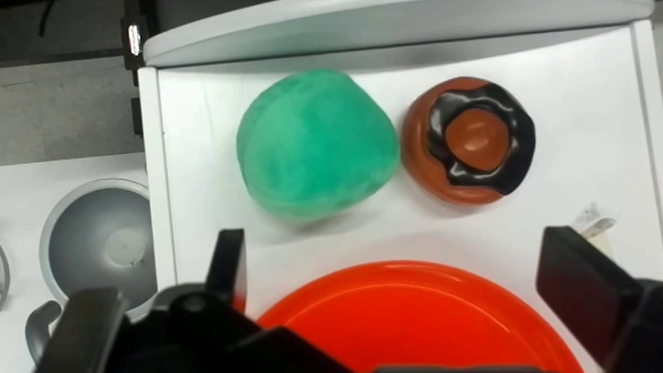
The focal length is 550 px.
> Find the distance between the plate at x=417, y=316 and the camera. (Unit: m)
0.259 m
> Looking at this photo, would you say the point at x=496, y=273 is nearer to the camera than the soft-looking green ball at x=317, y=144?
No
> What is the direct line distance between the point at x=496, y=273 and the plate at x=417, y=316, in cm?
4.6 cm
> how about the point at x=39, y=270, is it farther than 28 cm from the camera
Yes
